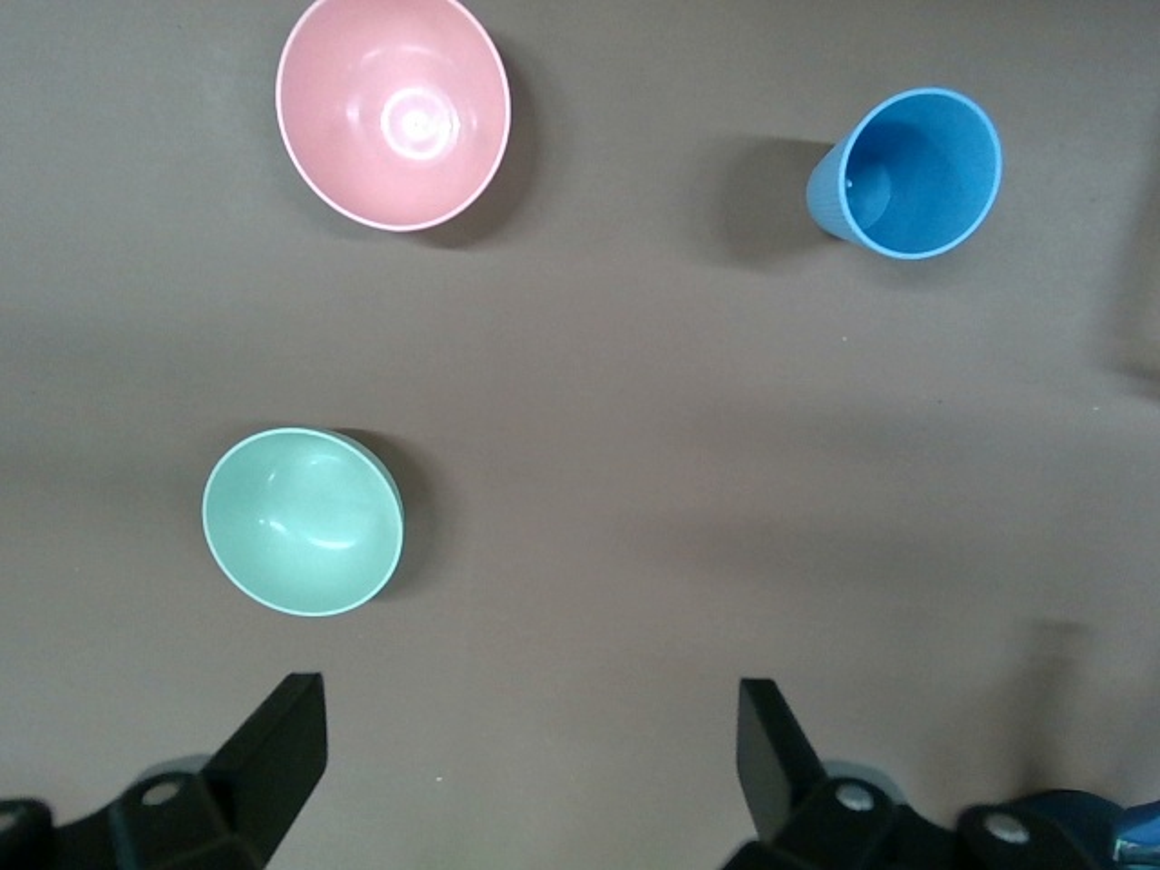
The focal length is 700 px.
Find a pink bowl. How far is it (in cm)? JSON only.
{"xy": [392, 86], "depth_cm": 44.0}
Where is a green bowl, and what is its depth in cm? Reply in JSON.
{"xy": [299, 506], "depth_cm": 51.6}
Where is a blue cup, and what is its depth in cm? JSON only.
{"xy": [908, 185], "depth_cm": 43.4}
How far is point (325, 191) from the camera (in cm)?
42.2
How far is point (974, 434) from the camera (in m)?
0.497
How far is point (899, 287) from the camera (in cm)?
47.4
